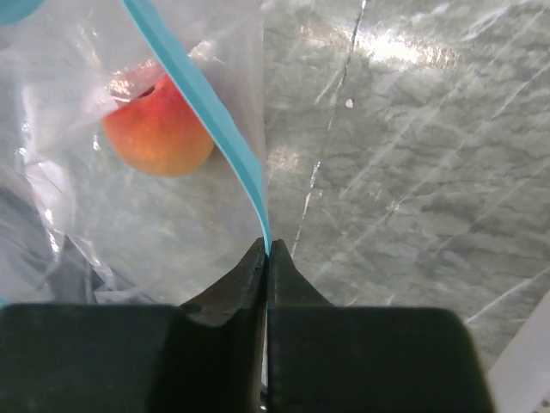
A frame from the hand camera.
> For this image, is pixel (271,54) less than 160 mm away from the camera?
no
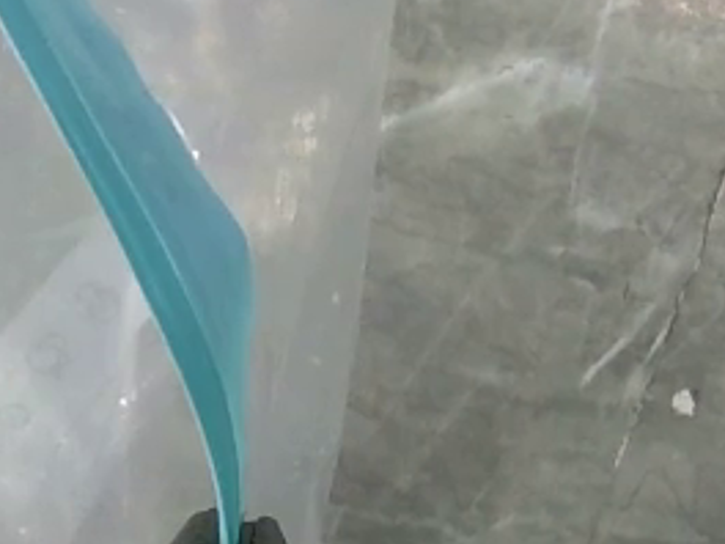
> For this image, is pixel (322,133) less than 100 mm away from the camera?
no
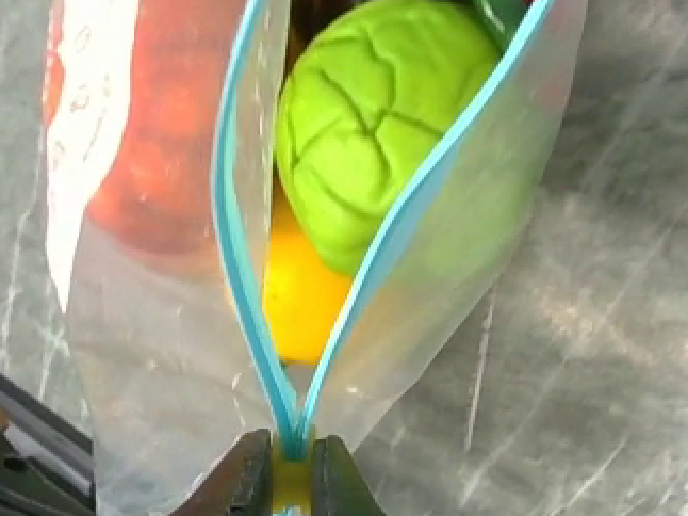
> For this image, is pixel (77,412) less than 1100 mm away from the camera?
yes
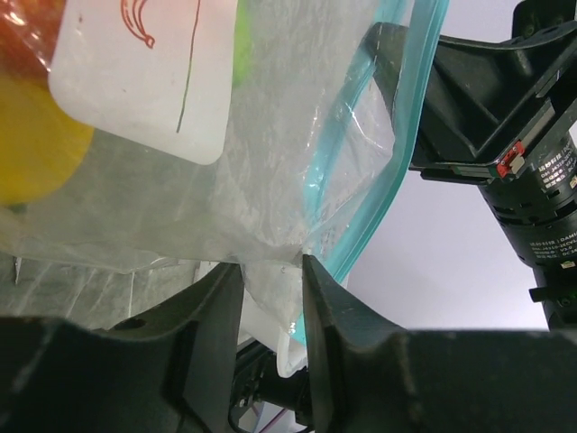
> For this image, is pixel (472,283) less than 400 mm away from the camera?
no
